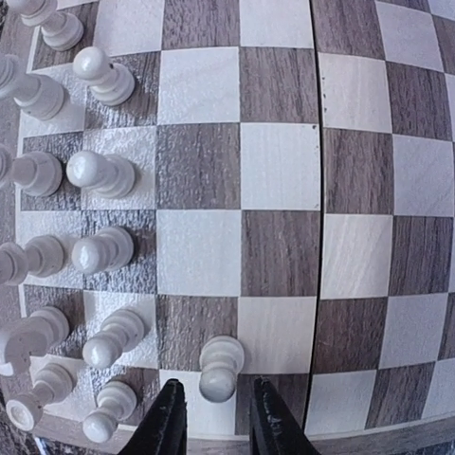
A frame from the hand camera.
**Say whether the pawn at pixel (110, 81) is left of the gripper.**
Yes.

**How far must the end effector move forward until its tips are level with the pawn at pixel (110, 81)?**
Roughly 4.9 cm.

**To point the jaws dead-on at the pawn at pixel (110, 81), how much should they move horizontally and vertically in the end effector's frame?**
Left: 3.7 cm and up: 9.0 cm.

